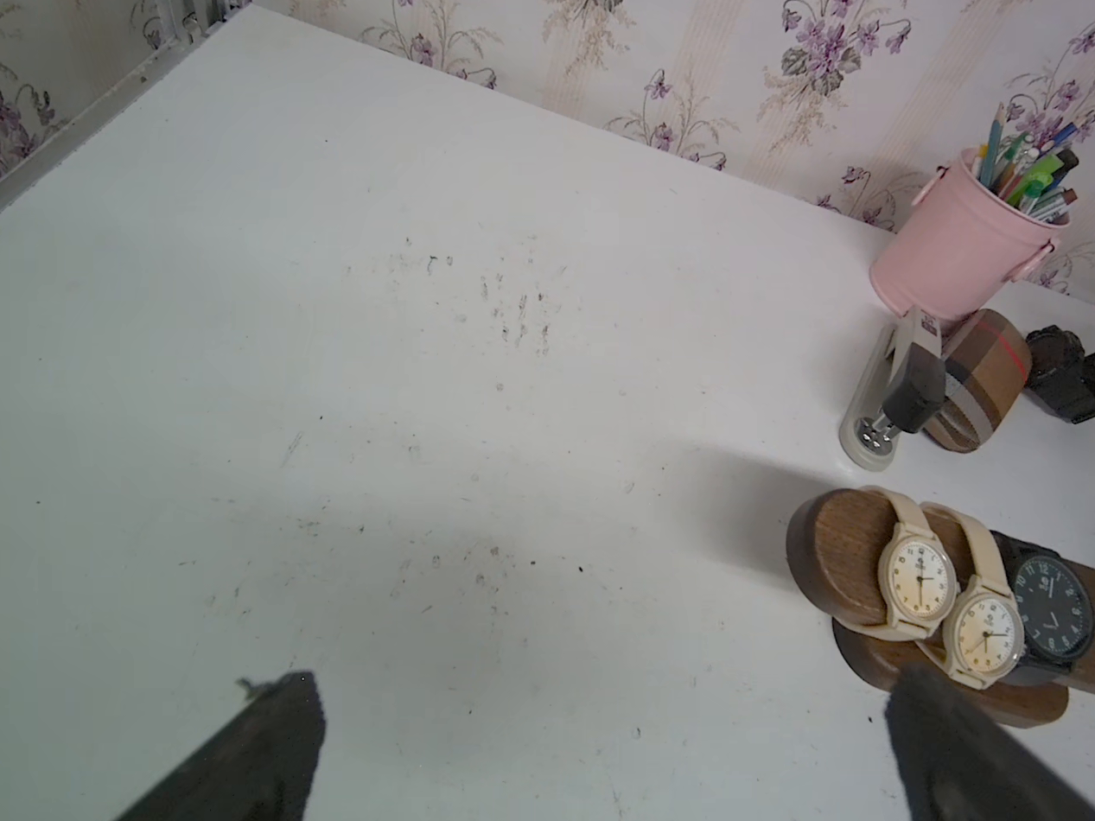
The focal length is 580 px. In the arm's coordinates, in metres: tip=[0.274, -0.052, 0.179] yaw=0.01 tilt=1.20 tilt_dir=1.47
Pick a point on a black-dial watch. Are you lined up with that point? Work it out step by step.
Black-dial watch: at (1053, 601)
Spot straight below the gripper: (481, 819)
Offset right in the image: about 0.218 m
Offset up in the image: about 0.066 m
Image right, in the arm's axes = (cos(yaw), sin(yaw)) = (cos(0.01), sin(0.01)) = (1.000, 0.010)
Image up, in the arm's axes = (-sin(yaw), cos(yaw)) = (-0.010, 1.000)
Move = offset right * image right + offset up * image up = 0.218 * (1.000, 0.010) + 0.066 * (-0.010, 1.000) = (0.217, 0.068) m
Target = tip + move = (0.274, -0.052) + (0.217, 0.068) = (0.491, 0.016) m
Distance to move = sqrt(0.217^2 + 0.068^2) = 0.227 m
Lined up (within 0.02 m)? 0.227 >= 0.02, so no
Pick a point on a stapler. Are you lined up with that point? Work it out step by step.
Stapler: at (898, 400)
Spot straight below the gripper: (481, 819)
Offset right in the image: about 0.221 m
Offset up in the image: about 0.197 m
Image right, in the arm's axes = (cos(yaw), sin(yaw)) = (cos(0.01), sin(0.01)) = (1.000, 0.010)
Image up, in the arm's axes = (-sin(yaw), cos(yaw)) = (-0.010, 1.000)
Move = offset right * image right + offset up * image up = 0.221 * (1.000, 0.010) + 0.197 * (-0.010, 1.000) = (0.219, 0.199) m
Target = tip + move = (0.274, -0.052) + (0.219, 0.199) = (0.493, 0.147) m
Distance to move = sqrt(0.219^2 + 0.199^2) = 0.296 m
Lined up (within 0.02 m)? 0.296 >= 0.02, so no
